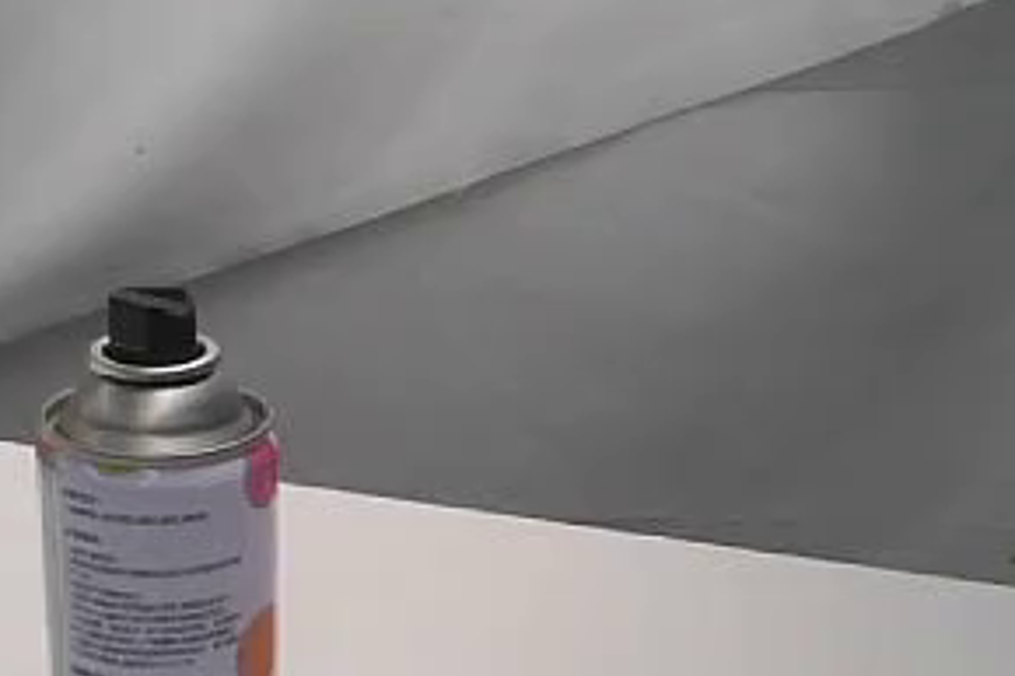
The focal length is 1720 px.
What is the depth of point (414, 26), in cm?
99.1
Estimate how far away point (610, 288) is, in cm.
104.6
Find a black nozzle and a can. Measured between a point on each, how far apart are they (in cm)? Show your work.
Black nozzle: at (148, 320), depth ≈ 43.1 cm
Can: at (162, 460), depth ≈ 42.3 cm
Difference across the image ≈ 3.6 cm
Depth difference = 43.1 − 42.3 = 0.8 cm
Distance = √(difference across the image² + depth difference²) = √(3.6² + 0.8²) = 3.7 cm
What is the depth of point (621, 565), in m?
0.718
